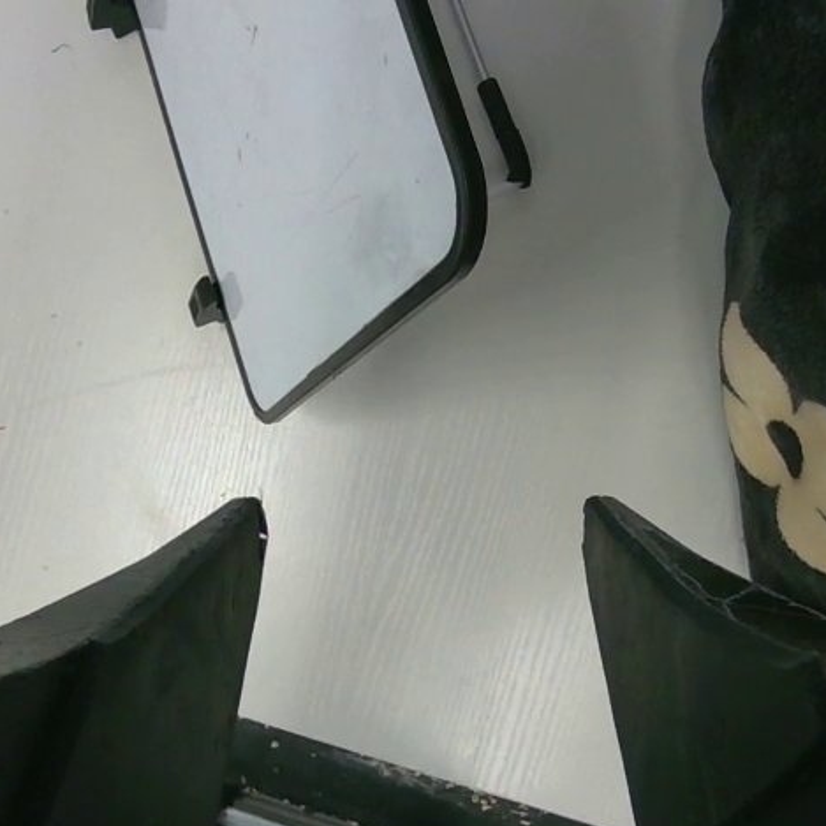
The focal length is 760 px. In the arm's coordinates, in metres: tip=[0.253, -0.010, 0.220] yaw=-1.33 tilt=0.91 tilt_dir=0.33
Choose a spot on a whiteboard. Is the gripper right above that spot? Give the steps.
Whiteboard: at (330, 166)
Going straight down, the gripper lands at: (479, 466)
Offset right in the image ≈ -0.035 m
Offset up in the image ≈ 0.093 m
Image right, in the arm's axes = (cos(yaw), sin(yaw)) = (cos(-1.33), sin(-1.33)) = (0.238, -0.971)
Image up, in the arm's axes = (-sin(yaw), cos(yaw)) = (0.971, 0.238)
Move = offset right * image right + offset up * image up = -0.035 * (0.238, -0.971) + 0.093 * (0.971, 0.238) = (0.082, 0.056) m
Goal = tip + move = (0.253, -0.010) + (0.082, 0.056) = (0.335, 0.046) m
Distance to move = sqrt(0.082^2 + 0.056^2) = 0.099 m
Lined up (within 0.02 m)? 0.099 >= 0.02, so no
